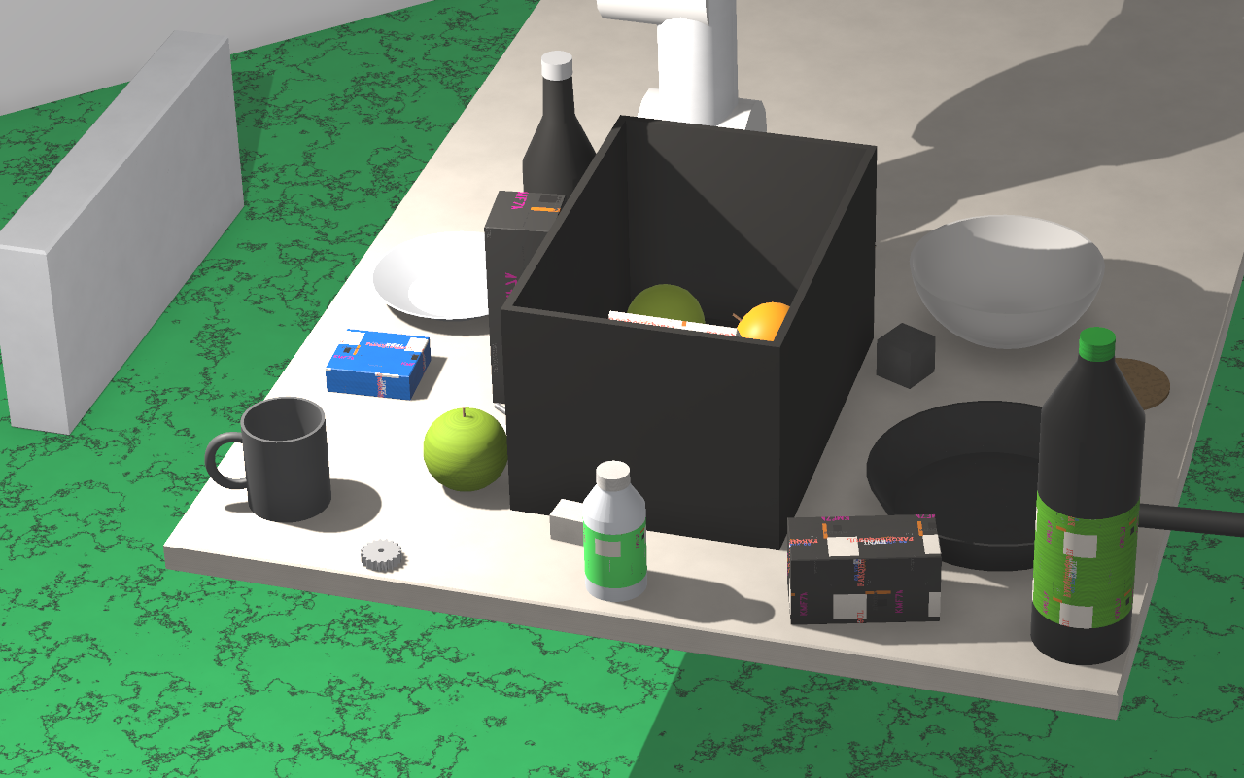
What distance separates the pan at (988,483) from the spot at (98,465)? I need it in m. 1.79
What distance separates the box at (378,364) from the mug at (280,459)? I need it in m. 0.24
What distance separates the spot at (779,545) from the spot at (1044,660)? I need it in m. 0.28
